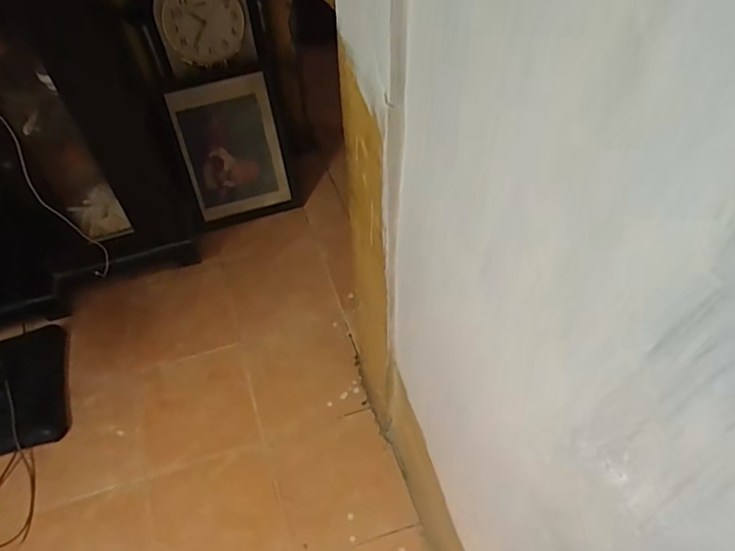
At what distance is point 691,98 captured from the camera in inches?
9.35

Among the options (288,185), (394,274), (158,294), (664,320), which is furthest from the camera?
(288,185)

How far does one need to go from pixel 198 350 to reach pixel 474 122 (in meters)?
1.183

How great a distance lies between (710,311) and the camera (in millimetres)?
254

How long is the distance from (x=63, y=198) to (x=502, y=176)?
1.329 metres

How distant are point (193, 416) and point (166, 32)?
1029mm

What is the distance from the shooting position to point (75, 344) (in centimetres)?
143.9

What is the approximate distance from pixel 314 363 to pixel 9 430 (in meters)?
0.791

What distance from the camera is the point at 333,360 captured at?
4.654 feet

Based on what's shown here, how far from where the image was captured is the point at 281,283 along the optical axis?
1581mm

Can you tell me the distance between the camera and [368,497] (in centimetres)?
120.4

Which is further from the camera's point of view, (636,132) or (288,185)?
(288,185)

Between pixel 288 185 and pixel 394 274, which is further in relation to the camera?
pixel 288 185

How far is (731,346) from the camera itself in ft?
0.812

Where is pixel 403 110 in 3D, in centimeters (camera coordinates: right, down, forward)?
(3.6, -17.3, 58.8)

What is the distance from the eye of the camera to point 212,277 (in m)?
1.580

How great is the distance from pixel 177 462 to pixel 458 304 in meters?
0.971

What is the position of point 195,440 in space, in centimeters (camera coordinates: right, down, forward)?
(-42.9, 41.1, 127.0)

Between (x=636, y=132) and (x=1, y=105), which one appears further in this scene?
(x=1, y=105)

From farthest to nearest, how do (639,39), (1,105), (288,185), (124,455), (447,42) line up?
1. (288,185)
2. (124,455)
3. (1,105)
4. (447,42)
5. (639,39)

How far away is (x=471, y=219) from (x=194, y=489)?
3.384 feet

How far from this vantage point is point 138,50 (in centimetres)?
144.3

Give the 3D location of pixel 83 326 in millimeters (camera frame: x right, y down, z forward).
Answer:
(-815, 148, 1470)
